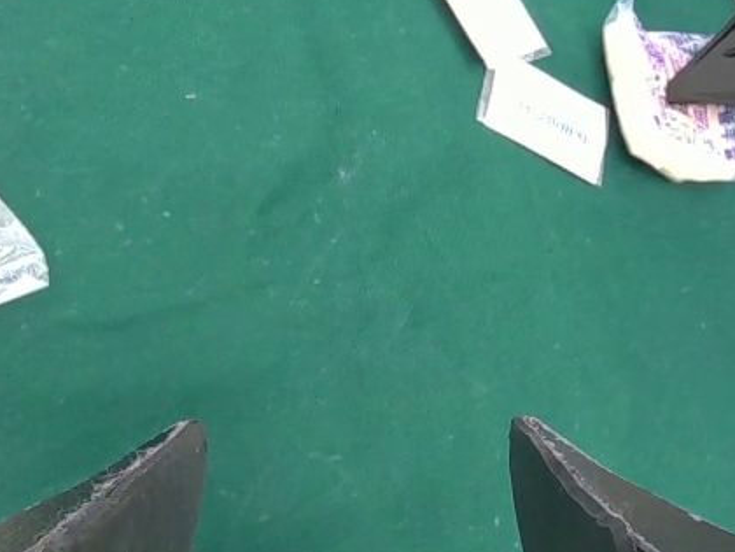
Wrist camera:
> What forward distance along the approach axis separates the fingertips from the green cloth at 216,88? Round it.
0.15 m.
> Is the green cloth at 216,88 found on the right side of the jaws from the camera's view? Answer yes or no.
No.
